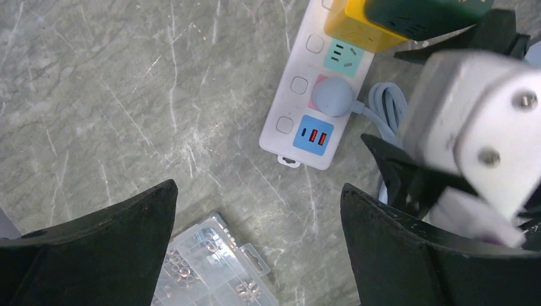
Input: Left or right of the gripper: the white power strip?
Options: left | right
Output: right
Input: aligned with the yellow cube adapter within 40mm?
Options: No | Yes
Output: No
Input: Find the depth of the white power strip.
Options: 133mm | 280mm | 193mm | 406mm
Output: 280mm
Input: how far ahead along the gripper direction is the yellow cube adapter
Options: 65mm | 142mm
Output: 142mm
